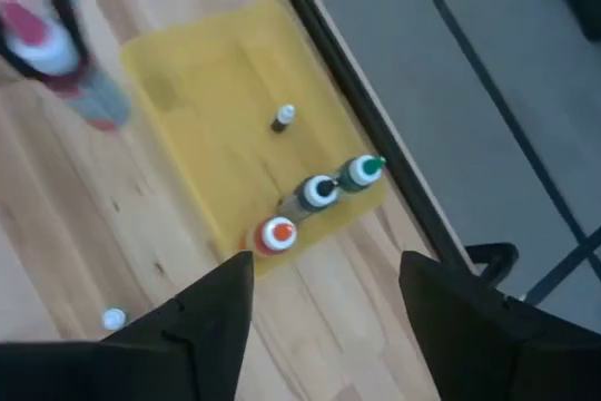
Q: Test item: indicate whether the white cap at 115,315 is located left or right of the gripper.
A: Left
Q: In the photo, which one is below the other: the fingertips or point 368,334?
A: Point 368,334
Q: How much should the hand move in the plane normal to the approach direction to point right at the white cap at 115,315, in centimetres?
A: 17 centimetres left, then 15 centimetres down
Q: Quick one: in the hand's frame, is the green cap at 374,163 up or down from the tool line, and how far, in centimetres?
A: 3 centimetres down
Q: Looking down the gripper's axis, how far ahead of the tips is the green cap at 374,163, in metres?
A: 0.24 metres
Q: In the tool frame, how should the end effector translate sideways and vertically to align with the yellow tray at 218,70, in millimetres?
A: 99 millimetres left, then 51 millimetres up
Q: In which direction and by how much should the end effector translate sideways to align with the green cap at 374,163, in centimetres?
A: 7 centimetres right
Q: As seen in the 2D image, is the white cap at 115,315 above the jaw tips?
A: No
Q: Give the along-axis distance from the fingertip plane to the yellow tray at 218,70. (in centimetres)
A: 36 centimetres
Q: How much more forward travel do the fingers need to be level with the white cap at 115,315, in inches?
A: 6 inches
